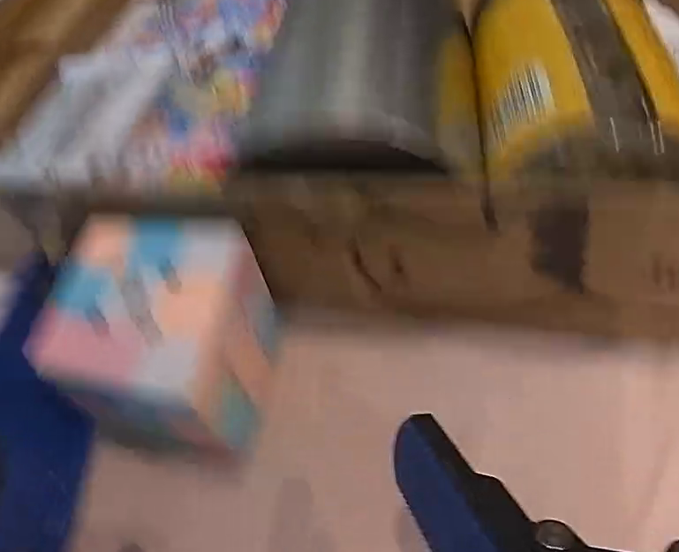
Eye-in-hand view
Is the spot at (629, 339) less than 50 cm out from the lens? Yep
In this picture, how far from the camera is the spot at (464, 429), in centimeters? 20.1 cm
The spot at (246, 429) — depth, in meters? 0.200 m
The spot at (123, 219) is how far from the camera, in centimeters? 19.3 cm
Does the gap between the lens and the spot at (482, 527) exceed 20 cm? Nope
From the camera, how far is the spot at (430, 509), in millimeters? 99 mm
